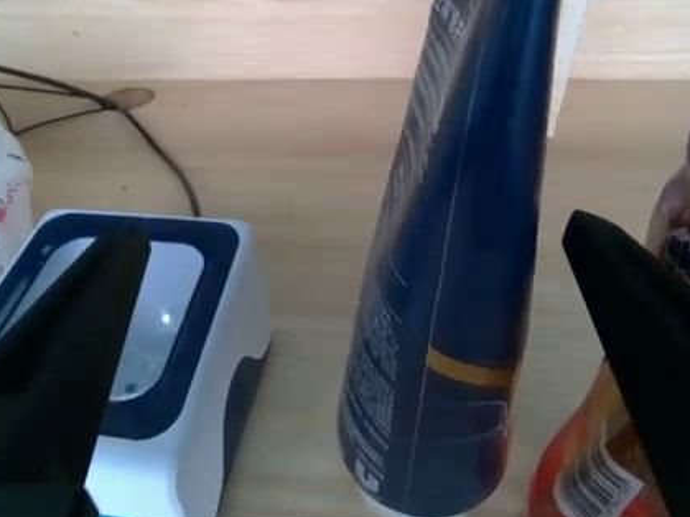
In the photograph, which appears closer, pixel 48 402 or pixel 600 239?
pixel 48 402

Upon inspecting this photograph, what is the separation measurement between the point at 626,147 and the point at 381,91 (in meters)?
0.189

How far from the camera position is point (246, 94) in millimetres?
462

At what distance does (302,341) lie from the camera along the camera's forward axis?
0.849 feet

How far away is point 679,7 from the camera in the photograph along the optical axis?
1.339 ft

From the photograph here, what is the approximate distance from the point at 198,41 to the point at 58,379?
0.440 metres

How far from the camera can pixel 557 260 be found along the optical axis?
29.4cm

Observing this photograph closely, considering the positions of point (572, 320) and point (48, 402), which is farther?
point (572, 320)

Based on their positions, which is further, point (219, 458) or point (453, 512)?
point (219, 458)

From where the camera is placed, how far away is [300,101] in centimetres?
45.0

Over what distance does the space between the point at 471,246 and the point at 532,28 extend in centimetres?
3.6

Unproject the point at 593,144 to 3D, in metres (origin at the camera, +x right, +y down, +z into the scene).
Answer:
(0.169, -0.078, 0.379)

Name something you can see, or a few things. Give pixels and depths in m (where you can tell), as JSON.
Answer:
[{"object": "tall dark blue bottle", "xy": [456, 241], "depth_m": 0.097}, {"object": "scanner box", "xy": [152, 338], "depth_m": 0.184}, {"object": "thin cable", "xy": [97, 102]}]

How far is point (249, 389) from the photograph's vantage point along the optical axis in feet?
0.730

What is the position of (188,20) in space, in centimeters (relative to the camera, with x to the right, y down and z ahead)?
(-13.0, -19.8, 44.8)

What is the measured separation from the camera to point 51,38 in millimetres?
467

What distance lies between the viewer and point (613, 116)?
0.405 metres

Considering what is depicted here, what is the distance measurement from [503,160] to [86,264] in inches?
2.93
